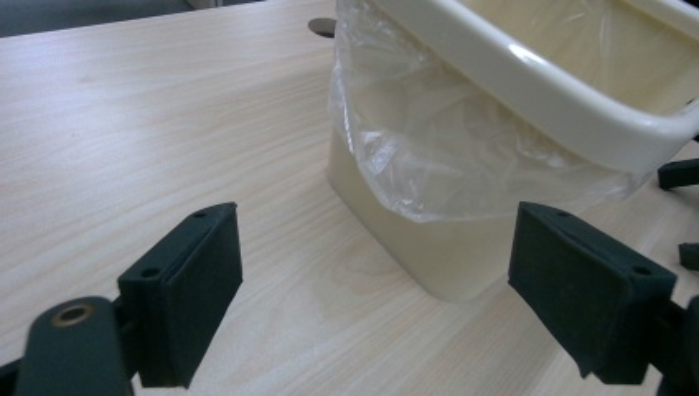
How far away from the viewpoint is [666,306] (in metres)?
0.063

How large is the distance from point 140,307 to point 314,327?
14.7 centimetres

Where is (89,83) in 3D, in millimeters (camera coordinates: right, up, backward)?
(-211, 93, -288)

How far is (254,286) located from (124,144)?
147mm

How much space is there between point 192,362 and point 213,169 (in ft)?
0.668

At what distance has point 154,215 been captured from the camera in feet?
0.735

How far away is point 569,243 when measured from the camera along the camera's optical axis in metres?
0.075

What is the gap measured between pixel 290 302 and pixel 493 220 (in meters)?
0.119

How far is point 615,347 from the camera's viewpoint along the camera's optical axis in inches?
2.58

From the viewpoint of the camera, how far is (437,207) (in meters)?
0.159

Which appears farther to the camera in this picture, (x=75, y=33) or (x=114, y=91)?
(x=75, y=33)

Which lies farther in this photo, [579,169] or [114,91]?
[114,91]

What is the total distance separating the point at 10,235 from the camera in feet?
0.655

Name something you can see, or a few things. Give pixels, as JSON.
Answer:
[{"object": "clear liner", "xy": [429, 157]}]

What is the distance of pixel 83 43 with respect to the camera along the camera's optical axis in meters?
0.319

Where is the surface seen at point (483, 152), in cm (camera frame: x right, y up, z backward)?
(5.3, 1.8, -14.2)

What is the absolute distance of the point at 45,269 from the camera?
19.1 centimetres
